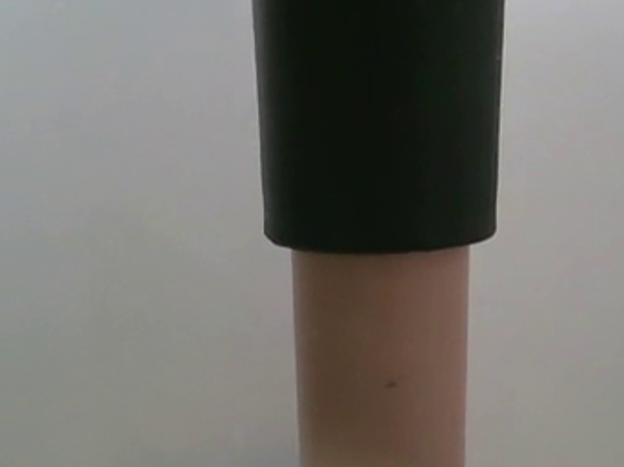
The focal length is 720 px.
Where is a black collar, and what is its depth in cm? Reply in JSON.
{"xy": [377, 71], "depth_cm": 6.3}
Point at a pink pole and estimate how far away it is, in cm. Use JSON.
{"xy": [381, 397], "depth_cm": 7.2}
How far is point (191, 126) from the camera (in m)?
0.722
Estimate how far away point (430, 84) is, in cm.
6.4
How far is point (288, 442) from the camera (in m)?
0.868
